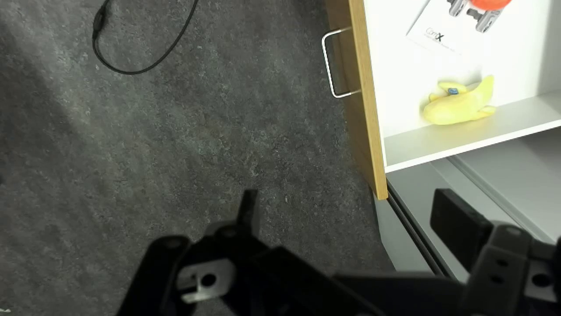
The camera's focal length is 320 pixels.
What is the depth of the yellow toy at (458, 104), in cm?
56.8
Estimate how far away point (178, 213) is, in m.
1.665
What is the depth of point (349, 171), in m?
1.599
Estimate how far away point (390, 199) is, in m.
1.162
